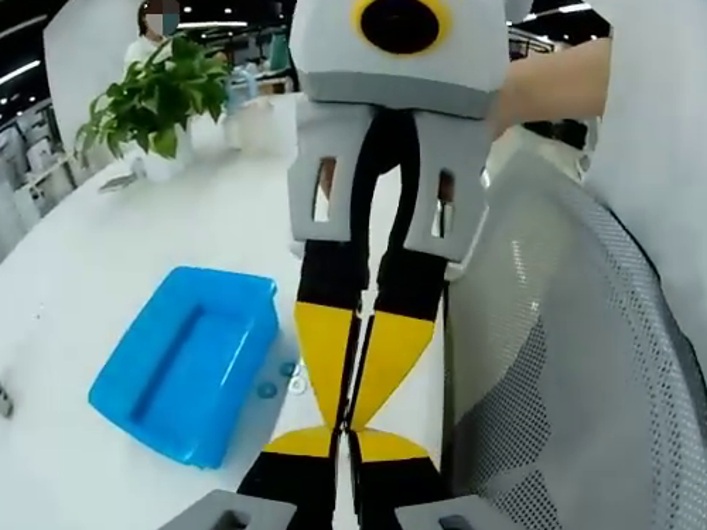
Which object lies further away from the lens, point 125,130 or point 470,191?
1) point 470,191 2) point 125,130
2
From this vantage point, how far off is point 221,444?
1) 0.369 metres 2) 0.771 metres 3) 0.177 metres
3
Please verify whether the lens is less than 0.05 metres from point 530,485.
1) No 2) Yes
1
